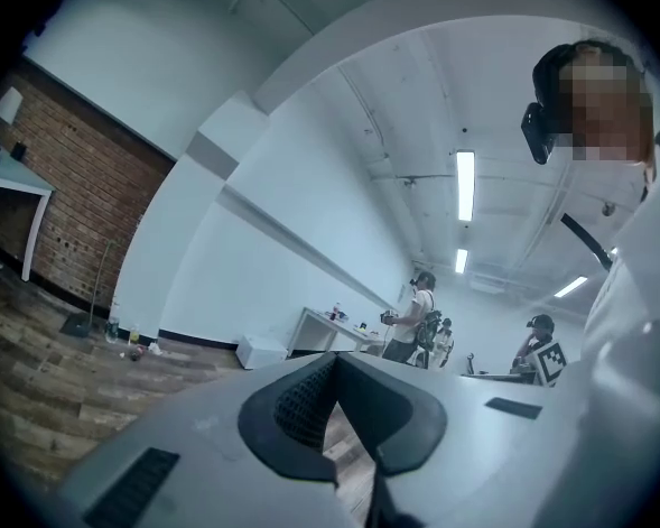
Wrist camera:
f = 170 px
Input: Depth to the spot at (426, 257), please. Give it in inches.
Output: The camera is 167.6 in from the spot at (426, 257).
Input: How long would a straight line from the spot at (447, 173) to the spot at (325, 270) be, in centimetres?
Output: Approximately 228.2 cm.
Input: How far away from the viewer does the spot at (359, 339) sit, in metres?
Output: The camera is 1.658 m from the spot at (359, 339).
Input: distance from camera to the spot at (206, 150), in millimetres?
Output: 930 mm from the camera.
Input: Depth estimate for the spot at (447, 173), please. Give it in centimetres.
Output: 198.9 cm or so.
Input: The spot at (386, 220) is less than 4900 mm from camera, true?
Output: yep
